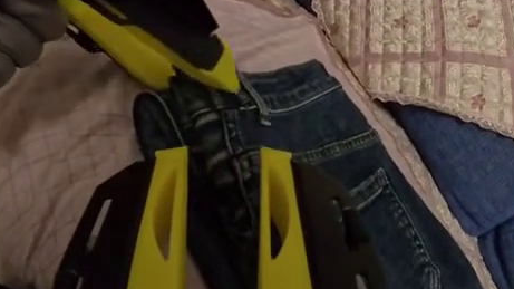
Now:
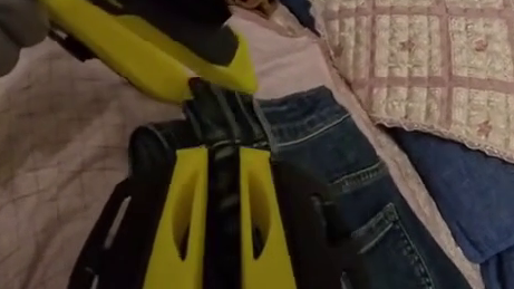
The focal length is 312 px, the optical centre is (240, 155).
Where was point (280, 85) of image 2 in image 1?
[274, 60]
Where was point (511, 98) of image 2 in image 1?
[504, 72]
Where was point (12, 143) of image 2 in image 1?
[25, 115]
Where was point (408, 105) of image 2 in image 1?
[403, 80]
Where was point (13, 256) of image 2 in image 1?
[27, 214]
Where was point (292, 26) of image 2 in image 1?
[288, 6]
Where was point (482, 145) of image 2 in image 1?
[476, 118]
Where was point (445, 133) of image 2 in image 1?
[439, 106]
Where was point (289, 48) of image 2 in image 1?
[284, 27]
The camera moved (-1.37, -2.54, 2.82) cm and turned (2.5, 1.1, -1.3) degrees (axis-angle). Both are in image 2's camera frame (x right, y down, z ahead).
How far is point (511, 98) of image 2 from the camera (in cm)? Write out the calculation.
In image 1: (504, 72)
Lens distortion: too large to triangulate
Depth by eye ≈ 57.3 cm
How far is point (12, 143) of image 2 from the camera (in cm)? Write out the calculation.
In image 1: (25, 115)
Lens distortion: too large to triangulate
Depth by eye ≈ 27.3 cm
